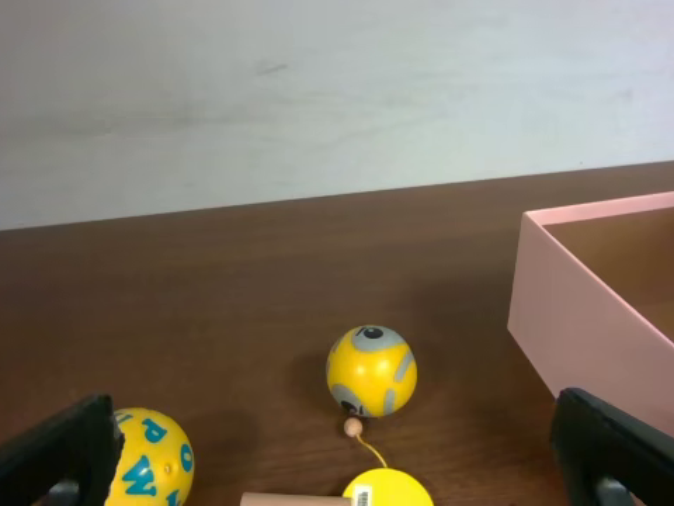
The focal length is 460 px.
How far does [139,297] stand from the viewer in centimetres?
45.0

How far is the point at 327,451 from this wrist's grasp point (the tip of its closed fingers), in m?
0.205

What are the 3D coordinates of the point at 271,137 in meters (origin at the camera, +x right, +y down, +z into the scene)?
(-0.083, -0.147, 0.582)

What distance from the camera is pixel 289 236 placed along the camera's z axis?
1.740 ft

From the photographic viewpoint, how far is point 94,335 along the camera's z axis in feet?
1.322

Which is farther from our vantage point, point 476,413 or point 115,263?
point 115,263

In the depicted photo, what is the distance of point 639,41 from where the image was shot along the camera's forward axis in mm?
550

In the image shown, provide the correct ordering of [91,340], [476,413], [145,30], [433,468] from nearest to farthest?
1. [433,468]
2. [476,413]
3. [91,340]
4. [145,30]

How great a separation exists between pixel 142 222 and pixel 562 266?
51.9cm

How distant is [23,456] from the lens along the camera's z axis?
6.8cm

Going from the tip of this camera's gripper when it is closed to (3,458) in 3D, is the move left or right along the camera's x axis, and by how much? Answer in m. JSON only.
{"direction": "left", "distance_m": 0.049}

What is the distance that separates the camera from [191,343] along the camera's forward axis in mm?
382

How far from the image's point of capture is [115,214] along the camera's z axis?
0.621 m

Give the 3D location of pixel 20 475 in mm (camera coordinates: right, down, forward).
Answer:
(-47, 33, 67)

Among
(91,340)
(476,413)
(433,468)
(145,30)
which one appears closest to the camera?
(433,468)

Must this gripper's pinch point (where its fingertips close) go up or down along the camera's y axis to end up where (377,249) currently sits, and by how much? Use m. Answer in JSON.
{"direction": "up", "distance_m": 0.038}

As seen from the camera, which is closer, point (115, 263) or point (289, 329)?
point (289, 329)

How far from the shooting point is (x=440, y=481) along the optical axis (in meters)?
0.255

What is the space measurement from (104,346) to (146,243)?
18.8 centimetres

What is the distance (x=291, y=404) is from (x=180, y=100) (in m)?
0.408

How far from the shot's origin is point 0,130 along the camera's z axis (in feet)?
1.835

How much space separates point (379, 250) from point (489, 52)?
0.283 m

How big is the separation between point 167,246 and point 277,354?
25.0cm

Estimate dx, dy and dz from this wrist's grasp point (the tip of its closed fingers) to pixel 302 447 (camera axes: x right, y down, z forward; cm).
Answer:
(-2.1, 8.7, 18.8)

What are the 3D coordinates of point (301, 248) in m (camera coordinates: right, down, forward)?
(-0.039, -0.005, 0.504)

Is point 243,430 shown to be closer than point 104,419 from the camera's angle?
No

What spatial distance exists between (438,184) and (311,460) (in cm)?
43.7
